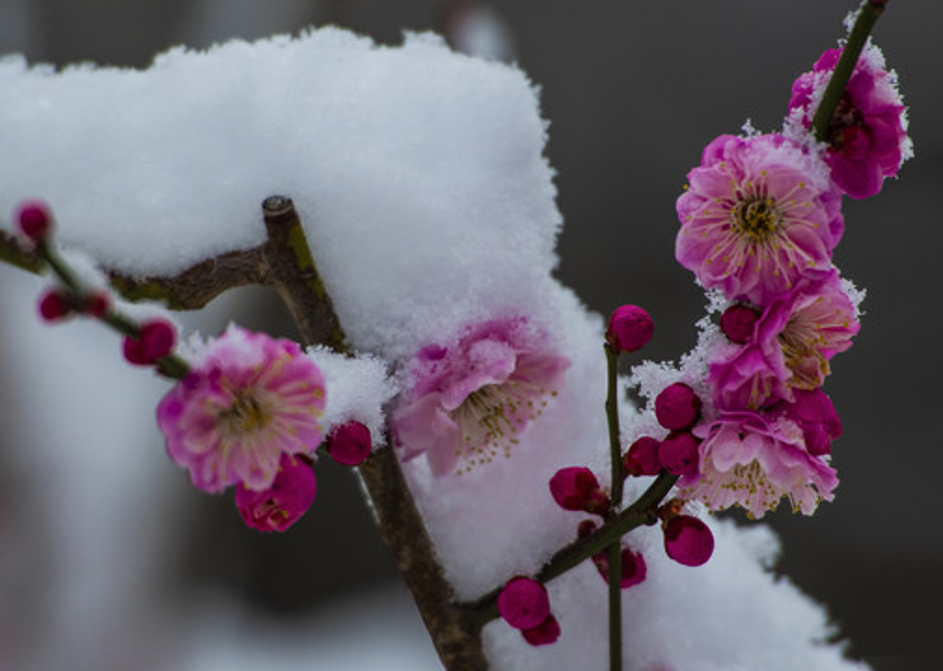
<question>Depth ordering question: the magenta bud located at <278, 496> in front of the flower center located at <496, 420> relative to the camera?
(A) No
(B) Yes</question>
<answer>B</answer>
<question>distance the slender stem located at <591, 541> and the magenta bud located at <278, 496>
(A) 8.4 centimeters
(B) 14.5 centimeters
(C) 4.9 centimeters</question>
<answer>C</answer>
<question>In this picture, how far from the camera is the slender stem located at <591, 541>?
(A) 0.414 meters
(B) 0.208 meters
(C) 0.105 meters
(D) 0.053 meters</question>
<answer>B</answer>
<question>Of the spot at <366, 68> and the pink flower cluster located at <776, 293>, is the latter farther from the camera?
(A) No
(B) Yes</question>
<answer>A</answer>
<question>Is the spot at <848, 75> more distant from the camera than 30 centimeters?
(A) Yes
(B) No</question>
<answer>B</answer>
